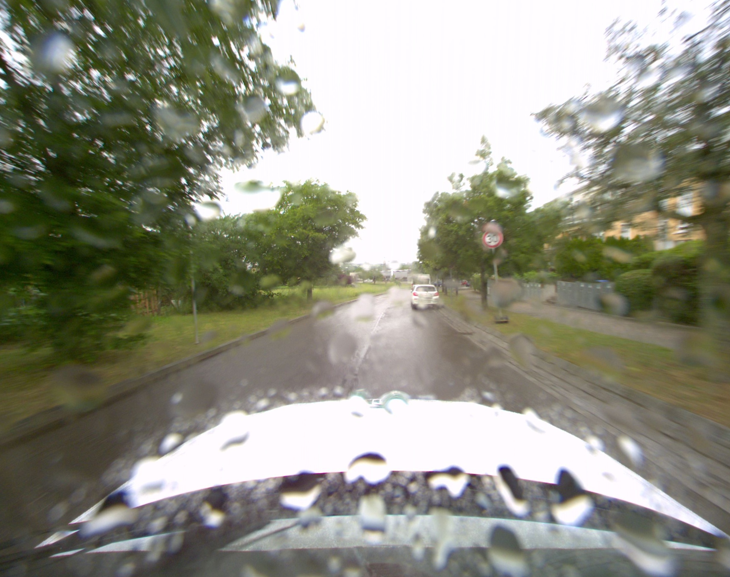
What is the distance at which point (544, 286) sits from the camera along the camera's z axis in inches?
730

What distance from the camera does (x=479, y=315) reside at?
38.4 feet

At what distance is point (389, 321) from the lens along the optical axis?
511 inches

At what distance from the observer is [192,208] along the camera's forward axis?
6.09m

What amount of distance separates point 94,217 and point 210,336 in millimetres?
4564

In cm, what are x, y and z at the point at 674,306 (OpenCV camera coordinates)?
(927, 54, 905)

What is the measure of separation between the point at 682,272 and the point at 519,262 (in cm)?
426

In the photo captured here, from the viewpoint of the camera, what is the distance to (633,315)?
1099 centimetres

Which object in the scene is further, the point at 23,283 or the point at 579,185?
the point at 579,185

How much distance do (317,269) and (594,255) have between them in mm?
16648

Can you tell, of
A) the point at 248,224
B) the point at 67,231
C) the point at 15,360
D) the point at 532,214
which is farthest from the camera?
the point at 248,224

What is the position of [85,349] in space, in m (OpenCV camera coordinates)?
(-5.13, 1.10, 5.98)

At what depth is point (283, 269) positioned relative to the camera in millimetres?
18709

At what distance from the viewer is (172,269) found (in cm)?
570

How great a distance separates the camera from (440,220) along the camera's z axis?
11.3 metres

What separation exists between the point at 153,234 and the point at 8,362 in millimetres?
4107

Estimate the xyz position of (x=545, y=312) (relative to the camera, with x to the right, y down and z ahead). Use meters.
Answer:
(8.17, 1.05, 13.89)

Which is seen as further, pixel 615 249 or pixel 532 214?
pixel 615 249

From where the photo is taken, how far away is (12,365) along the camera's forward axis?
18.9 feet

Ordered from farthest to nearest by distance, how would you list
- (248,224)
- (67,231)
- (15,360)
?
(248,224) > (15,360) > (67,231)

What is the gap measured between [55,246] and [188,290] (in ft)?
10.4

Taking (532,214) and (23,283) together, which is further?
(532,214)

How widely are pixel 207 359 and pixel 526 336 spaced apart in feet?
23.1
